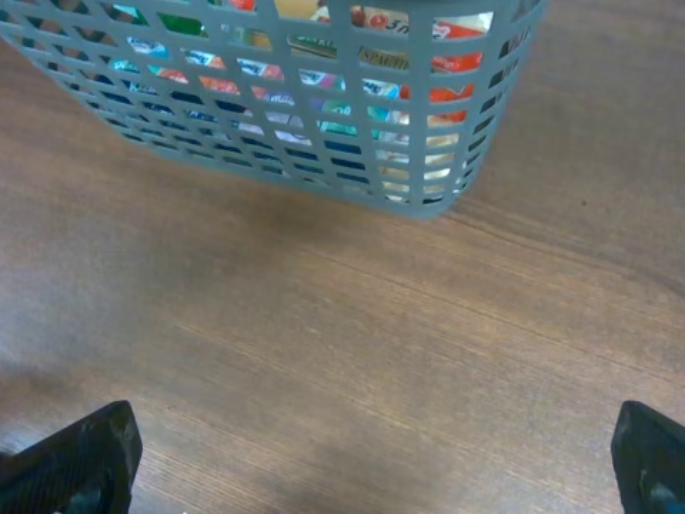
range to the spot at pixel (146, 249)	448 mm
range to the spot at pixel (193, 187)	467 mm
range to the spot at pixel (247, 323)	405 mm
range to the spot at pixel (156, 110)	365 mm
range to the spot at pixel (130, 189)	478 mm
range to the spot at pixel (70, 381)	408 mm
